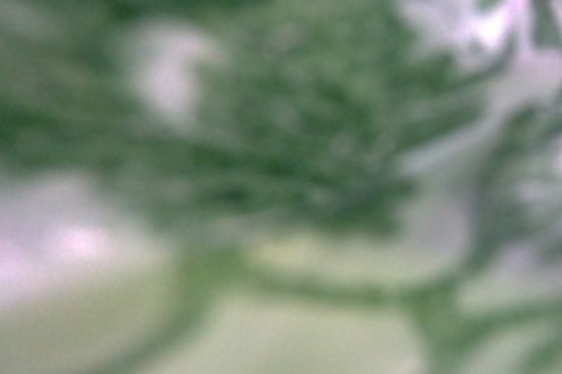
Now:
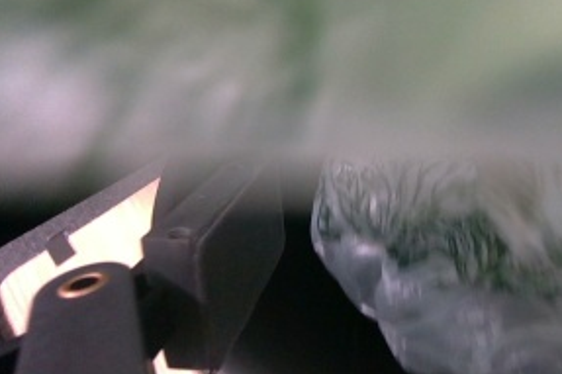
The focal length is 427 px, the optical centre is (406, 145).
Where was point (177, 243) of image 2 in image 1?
moved
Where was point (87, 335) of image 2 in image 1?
on the gripper
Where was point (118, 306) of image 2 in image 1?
on the gripper
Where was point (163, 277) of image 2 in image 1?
on the gripper
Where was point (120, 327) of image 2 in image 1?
on the gripper
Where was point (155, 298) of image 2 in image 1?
on the gripper
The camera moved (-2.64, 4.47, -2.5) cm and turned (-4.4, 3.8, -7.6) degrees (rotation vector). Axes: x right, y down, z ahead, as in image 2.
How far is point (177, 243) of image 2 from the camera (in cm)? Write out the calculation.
In image 1: it moved, so can't triangulate
Depth by eye ≈ 6.7 cm
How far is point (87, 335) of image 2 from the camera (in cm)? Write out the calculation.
In image 1: it moves with the camera, so can't triangulate
Depth by eye ≈ 5.5 cm
